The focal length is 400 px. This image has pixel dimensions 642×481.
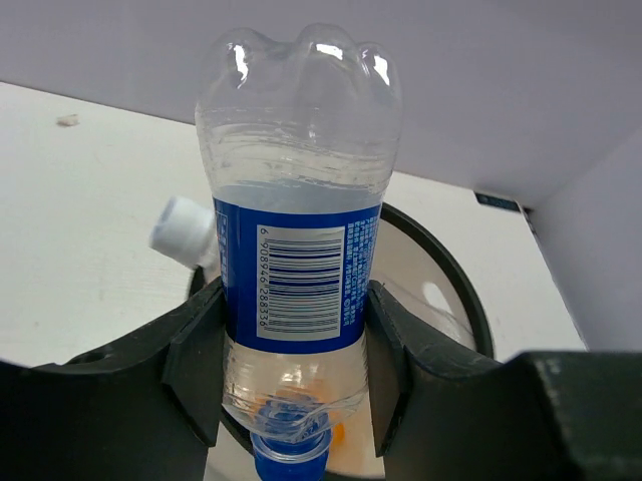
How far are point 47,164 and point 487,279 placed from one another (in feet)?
2.204

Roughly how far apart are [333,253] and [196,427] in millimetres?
56

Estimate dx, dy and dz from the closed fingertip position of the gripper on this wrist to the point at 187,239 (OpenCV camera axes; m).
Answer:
(-0.052, -0.019, 0.031)

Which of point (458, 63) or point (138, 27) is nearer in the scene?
point (138, 27)

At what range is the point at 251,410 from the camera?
12.2 cm

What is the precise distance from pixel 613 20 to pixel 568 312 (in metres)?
0.474

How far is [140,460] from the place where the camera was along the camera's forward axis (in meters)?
0.061

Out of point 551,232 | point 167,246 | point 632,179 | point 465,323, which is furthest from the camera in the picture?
point 551,232

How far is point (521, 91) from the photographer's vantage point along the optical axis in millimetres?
613

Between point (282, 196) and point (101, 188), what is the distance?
1.602 feet

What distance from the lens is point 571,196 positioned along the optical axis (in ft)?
2.553

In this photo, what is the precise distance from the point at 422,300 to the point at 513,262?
50.1 cm

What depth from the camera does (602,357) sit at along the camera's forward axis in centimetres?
3.3

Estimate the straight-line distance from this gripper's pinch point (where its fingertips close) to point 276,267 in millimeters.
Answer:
41

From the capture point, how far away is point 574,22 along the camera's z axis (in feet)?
1.741

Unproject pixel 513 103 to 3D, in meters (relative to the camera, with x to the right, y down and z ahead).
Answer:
(0.323, -0.228, 0.632)

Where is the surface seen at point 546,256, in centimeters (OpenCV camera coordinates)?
(48.3, 2.4, 81.0)

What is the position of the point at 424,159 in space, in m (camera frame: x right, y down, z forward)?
(0.204, -0.154, 0.719)

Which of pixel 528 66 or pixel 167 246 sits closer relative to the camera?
pixel 167 246

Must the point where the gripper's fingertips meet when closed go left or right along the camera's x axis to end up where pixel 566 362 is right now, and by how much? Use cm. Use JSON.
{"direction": "right", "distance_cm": 2.7}

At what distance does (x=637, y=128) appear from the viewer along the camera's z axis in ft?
2.226

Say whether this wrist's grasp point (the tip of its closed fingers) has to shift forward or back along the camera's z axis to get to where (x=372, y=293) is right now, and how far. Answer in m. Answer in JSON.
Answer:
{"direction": "back", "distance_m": 0.026}

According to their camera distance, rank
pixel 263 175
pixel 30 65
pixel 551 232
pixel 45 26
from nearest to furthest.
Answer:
1. pixel 263 175
2. pixel 45 26
3. pixel 30 65
4. pixel 551 232

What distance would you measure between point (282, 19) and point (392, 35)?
15.1 centimetres

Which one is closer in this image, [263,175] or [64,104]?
[263,175]

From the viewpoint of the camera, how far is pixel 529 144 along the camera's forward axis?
0.704 metres

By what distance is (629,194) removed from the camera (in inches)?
26.53
